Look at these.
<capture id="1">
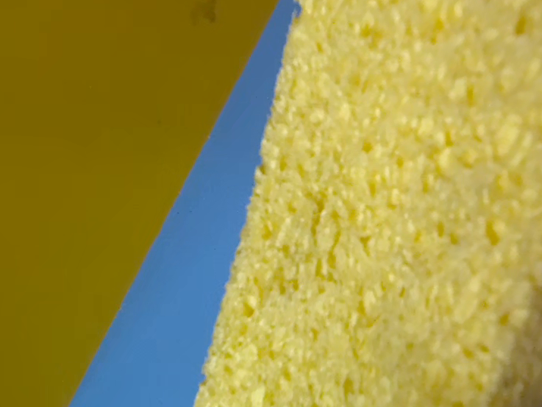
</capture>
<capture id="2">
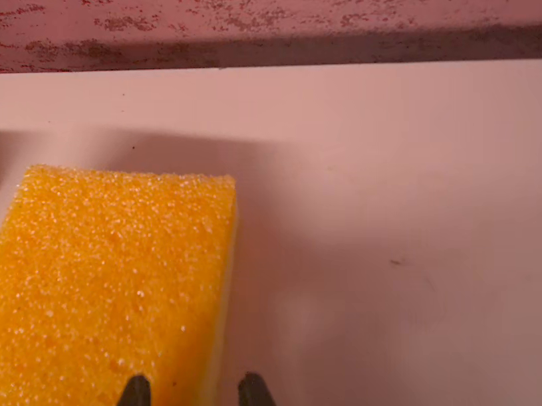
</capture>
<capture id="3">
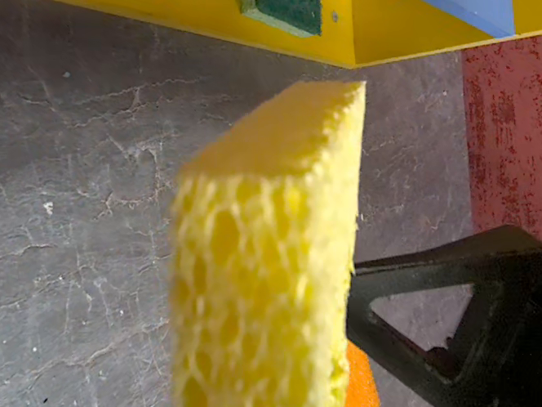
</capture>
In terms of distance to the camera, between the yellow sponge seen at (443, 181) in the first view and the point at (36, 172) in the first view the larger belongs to the point at (36, 172) in the first view.
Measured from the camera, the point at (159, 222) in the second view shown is 5in away.
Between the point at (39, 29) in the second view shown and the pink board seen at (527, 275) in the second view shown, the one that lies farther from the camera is the point at (39, 29) in the second view shown.
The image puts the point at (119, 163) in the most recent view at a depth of 12in.
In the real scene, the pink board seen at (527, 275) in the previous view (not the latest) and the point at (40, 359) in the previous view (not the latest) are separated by 5in, point to point.
